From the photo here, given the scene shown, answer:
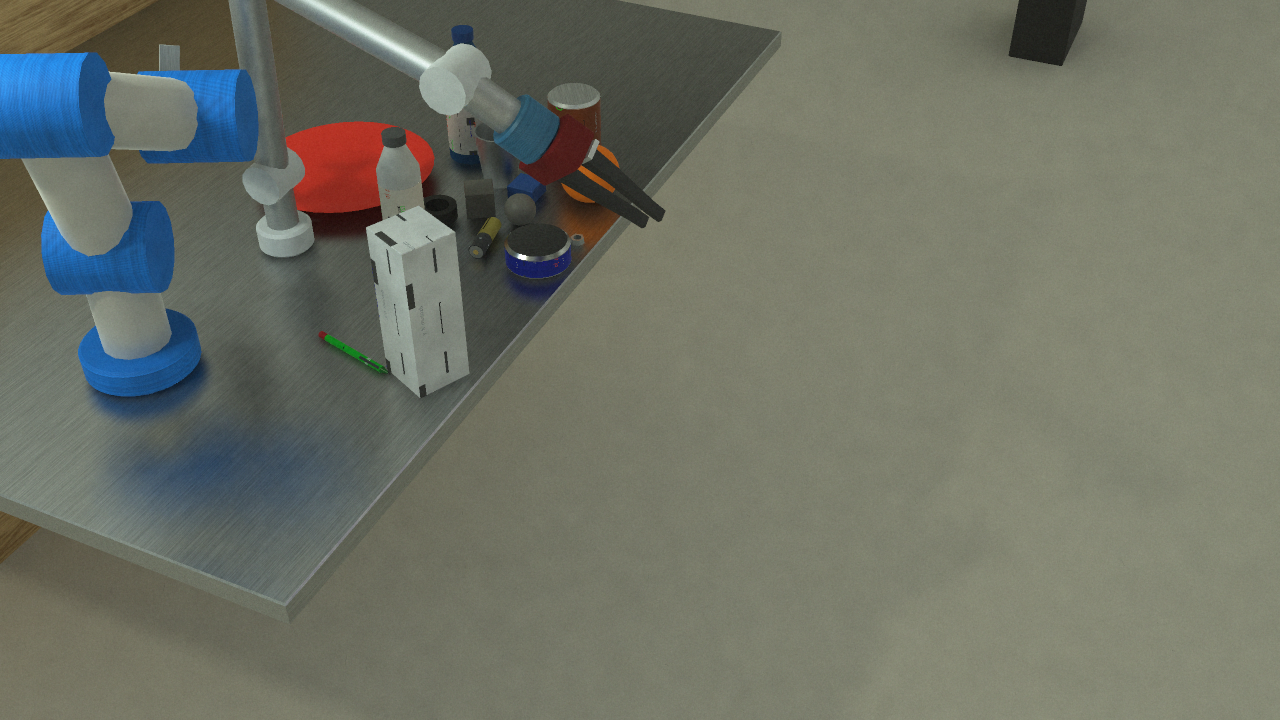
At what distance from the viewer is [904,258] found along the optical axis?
3.128 metres

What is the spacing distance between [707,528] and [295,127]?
1018mm

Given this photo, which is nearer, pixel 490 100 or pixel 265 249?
pixel 490 100

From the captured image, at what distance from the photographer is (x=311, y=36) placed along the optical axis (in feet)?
7.382

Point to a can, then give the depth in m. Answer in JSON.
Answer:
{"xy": [537, 251], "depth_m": 1.683}

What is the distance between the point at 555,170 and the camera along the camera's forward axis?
143.0 cm

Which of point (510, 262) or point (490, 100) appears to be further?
point (510, 262)

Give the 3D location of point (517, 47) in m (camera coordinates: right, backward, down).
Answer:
(-0.204, -2.219, -0.520)

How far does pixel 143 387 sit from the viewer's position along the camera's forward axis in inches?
59.27

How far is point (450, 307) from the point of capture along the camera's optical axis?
4.836 feet

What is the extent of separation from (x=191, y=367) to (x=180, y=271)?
0.218 meters

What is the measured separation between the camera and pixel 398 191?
1678 millimetres

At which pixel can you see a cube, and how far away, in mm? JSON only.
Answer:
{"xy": [479, 198], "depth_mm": 1788}

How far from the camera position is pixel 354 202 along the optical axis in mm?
1829

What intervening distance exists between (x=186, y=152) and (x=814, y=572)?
136.0 centimetres

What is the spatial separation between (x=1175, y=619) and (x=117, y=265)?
5.861 ft

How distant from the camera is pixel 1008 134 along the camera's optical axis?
11.785 ft

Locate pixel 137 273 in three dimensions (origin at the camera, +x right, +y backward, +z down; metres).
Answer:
(-0.537, -1.424, -0.092)

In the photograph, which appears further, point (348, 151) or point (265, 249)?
point (348, 151)
